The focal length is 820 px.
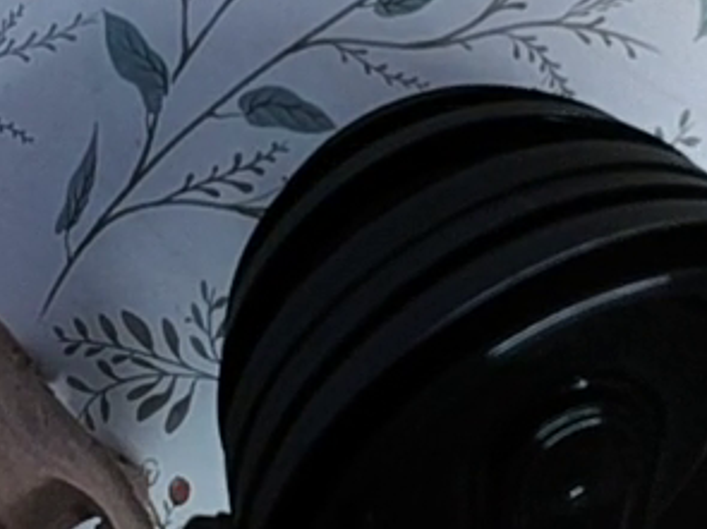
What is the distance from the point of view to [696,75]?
17.6 cm

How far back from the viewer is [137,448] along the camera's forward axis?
202 mm

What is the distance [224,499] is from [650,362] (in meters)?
0.130

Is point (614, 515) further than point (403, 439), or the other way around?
point (614, 515)

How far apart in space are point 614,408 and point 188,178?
12.4cm

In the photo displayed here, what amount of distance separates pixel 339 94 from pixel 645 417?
0.364 feet

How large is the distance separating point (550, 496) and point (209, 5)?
0.139 m

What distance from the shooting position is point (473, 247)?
0.083 m

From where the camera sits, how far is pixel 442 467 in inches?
3.86

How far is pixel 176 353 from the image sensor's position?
0.197m

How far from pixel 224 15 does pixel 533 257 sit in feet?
0.439

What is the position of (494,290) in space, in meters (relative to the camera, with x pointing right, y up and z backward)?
(0.013, -0.003, -0.075)

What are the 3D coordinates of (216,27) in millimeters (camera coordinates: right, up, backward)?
(-33, 57, -188)

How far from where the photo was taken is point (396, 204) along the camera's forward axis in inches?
3.92

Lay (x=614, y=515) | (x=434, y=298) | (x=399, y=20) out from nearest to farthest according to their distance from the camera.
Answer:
1. (x=434, y=298)
2. (x=614, y=515)
3. (x=399, y=20)

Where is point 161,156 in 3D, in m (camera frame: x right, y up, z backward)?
(-0.046, 0.026, -0.193)

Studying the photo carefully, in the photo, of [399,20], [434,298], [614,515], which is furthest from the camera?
[399,20]

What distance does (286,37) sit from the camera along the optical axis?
18.6 centimetres

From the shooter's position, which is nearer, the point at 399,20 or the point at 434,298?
the point at 434,298

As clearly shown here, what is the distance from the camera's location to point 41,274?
0.200 meters

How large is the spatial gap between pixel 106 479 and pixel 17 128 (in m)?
0.097

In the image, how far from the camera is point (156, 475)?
20.2 cm

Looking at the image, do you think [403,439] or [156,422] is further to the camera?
[156,422]
